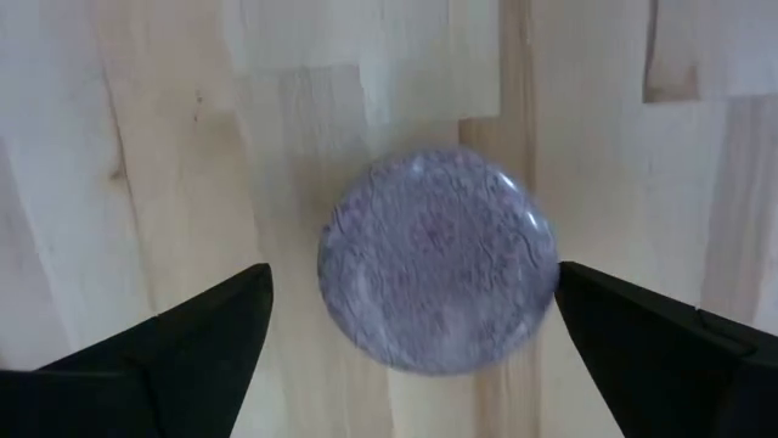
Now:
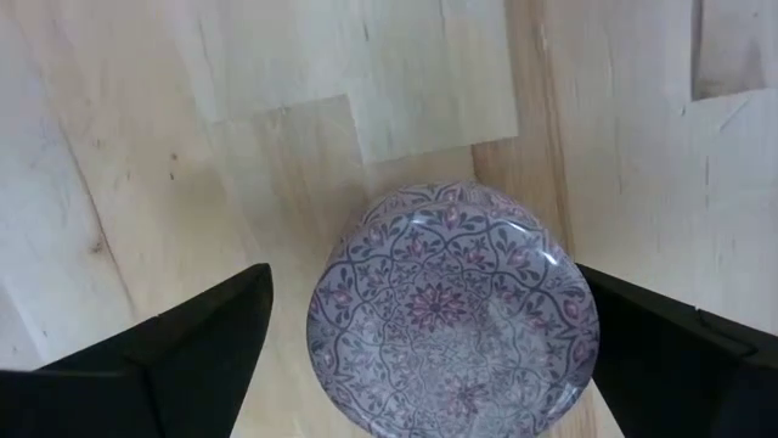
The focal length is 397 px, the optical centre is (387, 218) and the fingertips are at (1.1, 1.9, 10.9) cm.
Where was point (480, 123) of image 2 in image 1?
[469, 101]
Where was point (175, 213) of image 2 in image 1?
[193, 152]
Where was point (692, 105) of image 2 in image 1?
[642, 107]
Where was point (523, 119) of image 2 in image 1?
[504, 102]
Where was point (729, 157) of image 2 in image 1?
[669, 155]
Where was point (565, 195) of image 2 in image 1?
[534, 172]
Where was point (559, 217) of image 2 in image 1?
[528, 190]
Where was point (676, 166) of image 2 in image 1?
[626, 158]
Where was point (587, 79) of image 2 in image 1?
[560, 76]
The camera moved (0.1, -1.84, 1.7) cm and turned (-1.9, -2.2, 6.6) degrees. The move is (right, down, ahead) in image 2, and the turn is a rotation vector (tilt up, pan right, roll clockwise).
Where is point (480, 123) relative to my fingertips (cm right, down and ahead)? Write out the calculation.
Match in image 1: (469, 101)
Lens distortion: small
Without the rotation = (469, 101) rotated by (1.9, 2.2, -6.6) degrees = (471, 76)
Parallax in y = 76 - 123 = -47 px
Pixels from centre = 76 - 218 = -142 px
Depth = (focal length · move down - pixels from centre · move ahead) / parallax = (397 · (-1.84) - (-142) · 1.7) / (-47) = (-730.48 - (-241.4)) / (-47) = -489.08 / (-47) = 10.4 cm
Right of the camera = (x - centre x) · depth / focal length = (480 - 387) · 10.4 / 397 = 2.4 cm
Down from the camera = (y - centre y) · depth / focal length = (123 - 218) · 10.4 / 397 = -2.5 cm
Offset = (right, down, depth) - fingertips = (2.4, -2.5, 10.4) - (1.1, 1.9, 10.9) = (1.3, -4.4, -0.5) cm
Between the fingers? no
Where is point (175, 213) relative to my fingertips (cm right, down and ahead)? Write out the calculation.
Match in image 1: (193, 152)
Lens distortion: small
Without the rotation = (193, 152) rotated by (1.9, 2.2, -6.6) degrees = (204, 161)
Parallax in y = 161 - 213 = -52 px
Pixels from centre = 161 - 218 = -57 px
Depth = (focal length · move down - pixels from centre · move ahead) / parallax = (397 · (-1.84) - (-57) · 1.7) / (-52) = (-730.48 - (-96.9)) / (-52) = -633.58 / (-52) = 12.2 cm
Right of the camera = (x - centre x) · depth / focal length = (175 - 387) · 12.2 / 397 = -6.5 cm
Down from the camera = (y - centre y) · depth / focal length = (213 - 218) · 12.2 / 397 = -0.2 cm
Offset = (right, down, depth) - fingertips = (-6.5, -0.2, 12.2) - (1.1, 1.9, 10.9) = (-7.6, -2.1, 1.3) cm
Between the fingers? no
